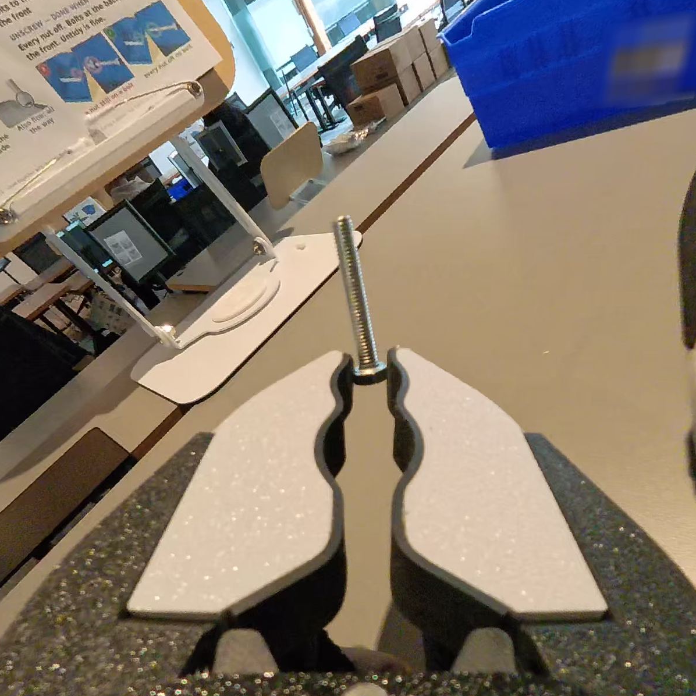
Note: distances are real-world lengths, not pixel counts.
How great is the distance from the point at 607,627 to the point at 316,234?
0.482 m

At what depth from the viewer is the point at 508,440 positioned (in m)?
0.092

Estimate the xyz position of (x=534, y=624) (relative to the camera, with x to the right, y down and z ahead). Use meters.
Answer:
(0.025, 0.037, 0.058)

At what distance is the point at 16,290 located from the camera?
5129 millimetres

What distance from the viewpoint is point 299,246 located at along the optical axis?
50.4cm

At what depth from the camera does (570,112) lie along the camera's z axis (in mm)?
400

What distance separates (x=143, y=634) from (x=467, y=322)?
0.799ft

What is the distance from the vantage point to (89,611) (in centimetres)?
6.1

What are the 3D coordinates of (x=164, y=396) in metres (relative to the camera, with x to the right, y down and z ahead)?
(-0.149, 0.042, 0.390)

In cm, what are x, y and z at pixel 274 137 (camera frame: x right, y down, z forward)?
(-37.3, -109.4, 264.2)

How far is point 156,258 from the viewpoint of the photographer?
7.571 feet

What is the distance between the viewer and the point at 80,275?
3.735 m

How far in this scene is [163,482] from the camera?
8.3 cm

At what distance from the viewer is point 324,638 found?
167 millimetres
